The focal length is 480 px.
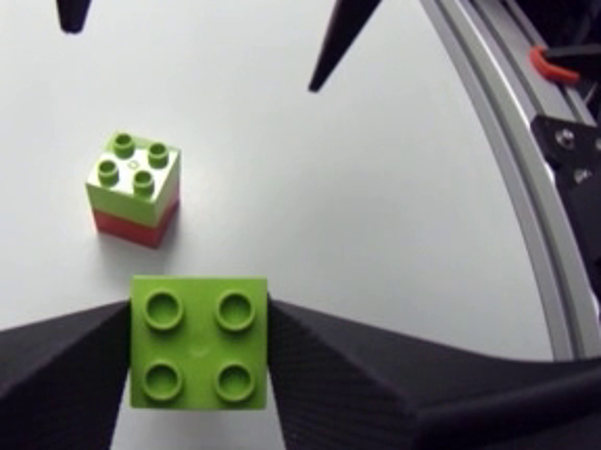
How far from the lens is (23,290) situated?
184 millimetres

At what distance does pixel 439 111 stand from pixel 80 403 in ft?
0.967

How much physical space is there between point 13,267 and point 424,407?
0.203 meters

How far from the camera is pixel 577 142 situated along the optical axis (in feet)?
0.827

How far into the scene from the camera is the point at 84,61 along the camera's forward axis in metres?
0.267

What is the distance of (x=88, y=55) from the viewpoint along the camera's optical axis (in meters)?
0.270

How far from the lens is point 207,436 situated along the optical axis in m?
0.173

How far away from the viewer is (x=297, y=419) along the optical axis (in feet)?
0.273

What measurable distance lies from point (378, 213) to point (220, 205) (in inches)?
3.28

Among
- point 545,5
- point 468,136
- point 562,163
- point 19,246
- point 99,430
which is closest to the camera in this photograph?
point 99,430

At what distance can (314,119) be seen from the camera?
0.911 feet

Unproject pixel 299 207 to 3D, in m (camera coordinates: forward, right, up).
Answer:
(0.241, 0.000, 0.009)

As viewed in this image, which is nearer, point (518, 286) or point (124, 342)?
point (124, 342)

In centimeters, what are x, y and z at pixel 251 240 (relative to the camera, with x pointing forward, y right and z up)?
(22.5, -2.3, -0.7)

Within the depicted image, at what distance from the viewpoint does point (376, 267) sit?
232 mm

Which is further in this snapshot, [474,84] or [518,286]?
[474,84]

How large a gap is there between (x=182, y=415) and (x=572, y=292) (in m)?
0.196

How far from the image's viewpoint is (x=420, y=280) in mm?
233

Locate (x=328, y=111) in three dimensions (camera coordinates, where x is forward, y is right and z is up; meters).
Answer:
(0.284, 0.018, 0.068)

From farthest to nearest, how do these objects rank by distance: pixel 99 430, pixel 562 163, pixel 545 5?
pixel 545 5 > pixel 562 163 > pixel 99 430

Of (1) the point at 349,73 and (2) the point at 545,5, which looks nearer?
(1) the point at 349,73

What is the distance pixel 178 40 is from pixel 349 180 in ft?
0.494

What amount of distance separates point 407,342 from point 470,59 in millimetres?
314
